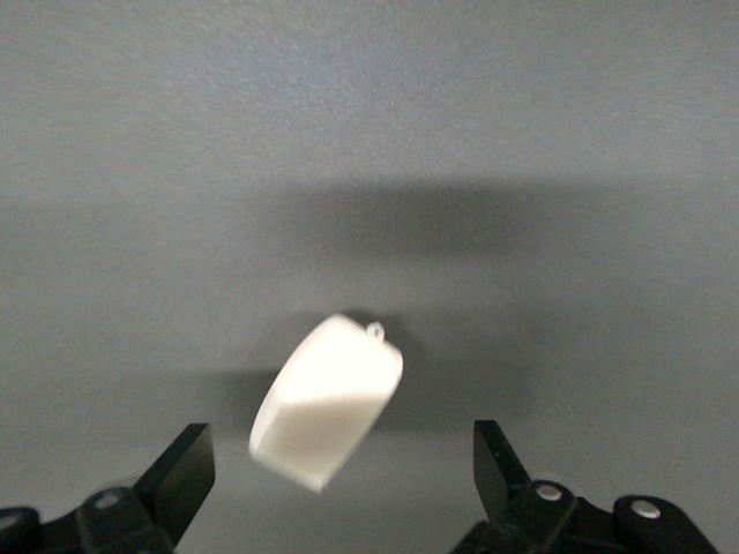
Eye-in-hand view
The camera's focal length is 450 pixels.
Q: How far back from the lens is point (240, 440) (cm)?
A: Approximately 20.8 centimetres.
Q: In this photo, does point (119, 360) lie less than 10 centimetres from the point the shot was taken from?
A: no
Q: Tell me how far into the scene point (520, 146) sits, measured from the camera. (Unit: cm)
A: Close to 17.0 centimetres.
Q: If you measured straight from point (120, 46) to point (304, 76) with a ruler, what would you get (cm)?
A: 6.6 centimetres
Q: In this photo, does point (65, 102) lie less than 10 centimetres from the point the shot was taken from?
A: no
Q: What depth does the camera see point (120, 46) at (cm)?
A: The camera is 15.8 centimetres from point (120, 46).
